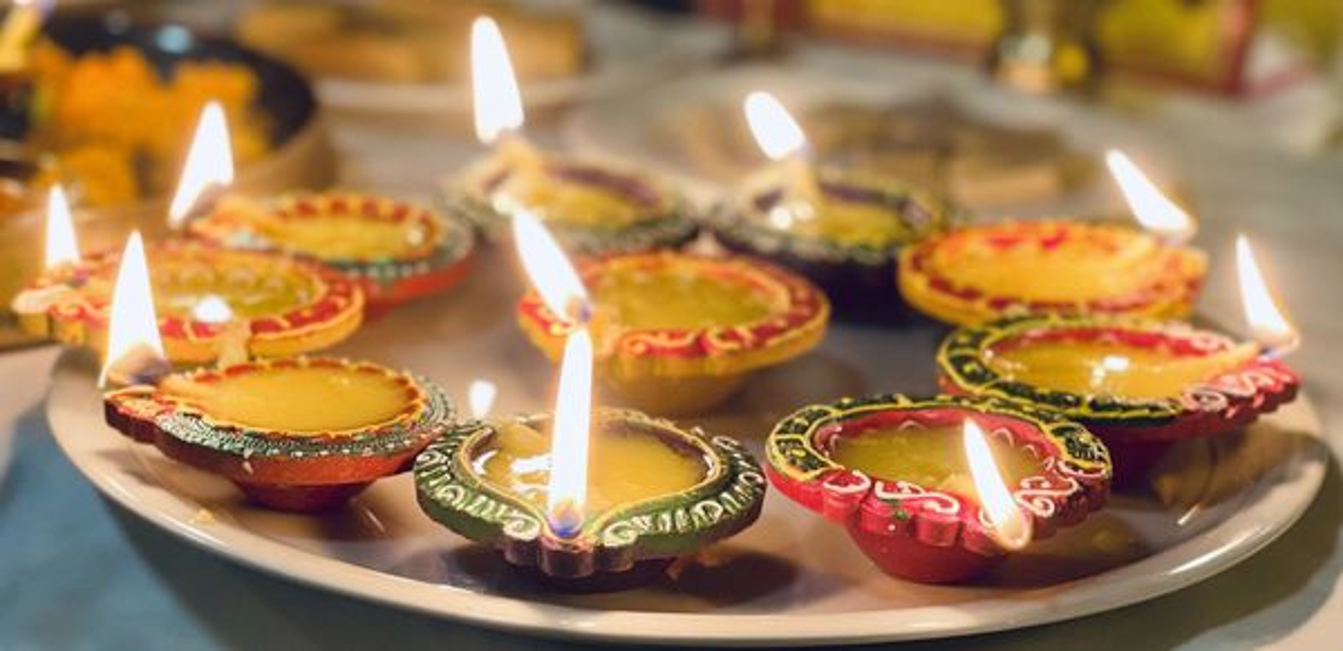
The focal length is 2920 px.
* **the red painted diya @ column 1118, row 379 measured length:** 8 centimetres
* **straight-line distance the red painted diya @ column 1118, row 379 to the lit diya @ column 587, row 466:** 13 centimetres
